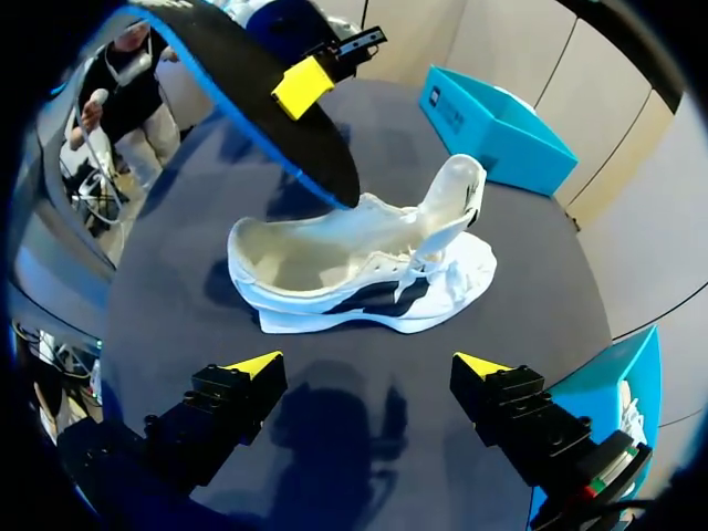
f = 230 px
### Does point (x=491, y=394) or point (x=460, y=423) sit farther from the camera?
Point (x=460, y=423).

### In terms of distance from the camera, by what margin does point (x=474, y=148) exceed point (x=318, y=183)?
25.3 centimetres.

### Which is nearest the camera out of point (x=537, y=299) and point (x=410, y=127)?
Point (x=537, y=299).

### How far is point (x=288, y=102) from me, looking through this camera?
8.8 centimetres.

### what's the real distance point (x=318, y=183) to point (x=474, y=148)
38.2 centimetres.

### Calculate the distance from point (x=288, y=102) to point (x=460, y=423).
31.9 centimetres.

